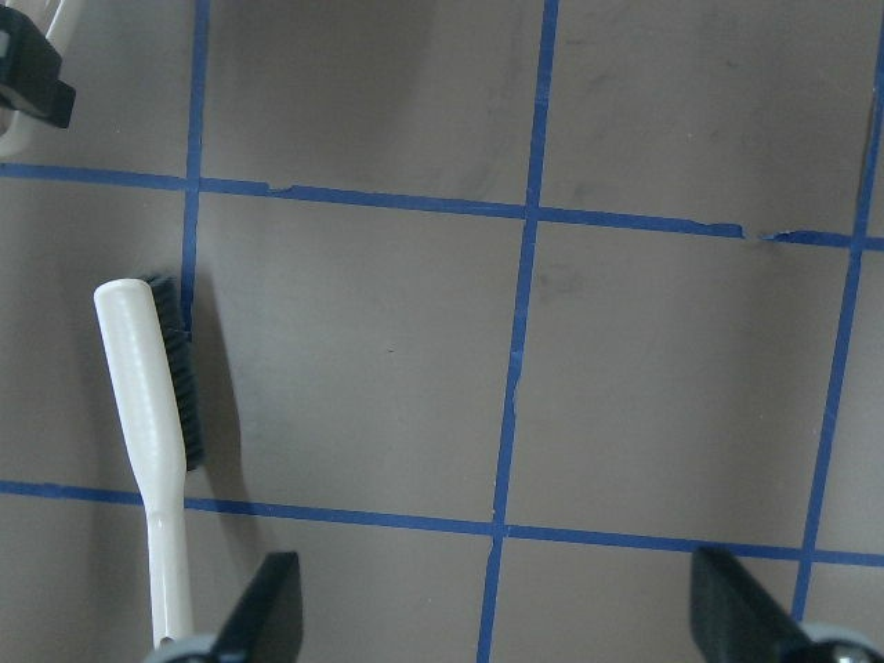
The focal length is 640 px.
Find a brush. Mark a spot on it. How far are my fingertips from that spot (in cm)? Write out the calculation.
Where the fingertips would meet: at (492, 564), depth: about 16.0 cm
Brush: at (140, 316), depth: about 41.5 cm
Ahead = object depth - fingertip depth = 41.5 - 16.0 = 25.5 cm
Right of the fingertips: about -20.9 cm
Down from the fingertips: about -6.8 cm
Distance = sqrt(ahead^2 + right^2 + down^2) = sqrt(25.5^2 + (-20.9)^2 + (-6.8)^2) = 33.7 cm
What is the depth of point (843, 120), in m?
0.452
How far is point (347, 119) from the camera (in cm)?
45.4
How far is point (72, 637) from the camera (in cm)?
49.9
